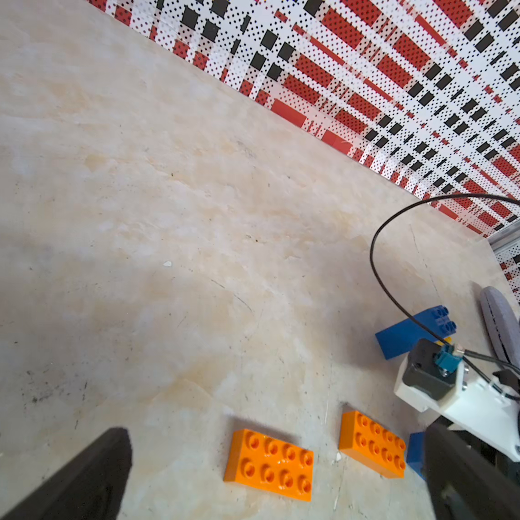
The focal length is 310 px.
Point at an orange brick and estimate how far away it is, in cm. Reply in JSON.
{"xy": [268, 464], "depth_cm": 21.7}
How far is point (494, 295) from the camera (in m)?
0.57
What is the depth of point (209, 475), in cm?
21.2
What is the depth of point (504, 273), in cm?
82.8
